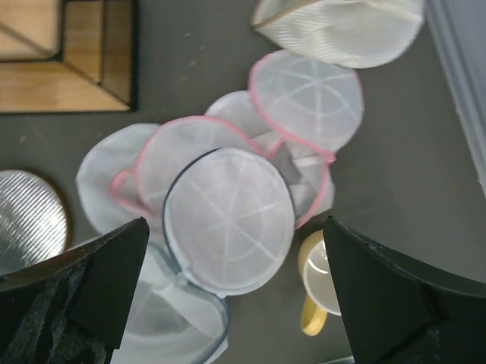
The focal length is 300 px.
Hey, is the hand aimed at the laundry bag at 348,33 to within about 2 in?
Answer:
No
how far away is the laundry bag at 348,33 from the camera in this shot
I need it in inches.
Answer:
14.1
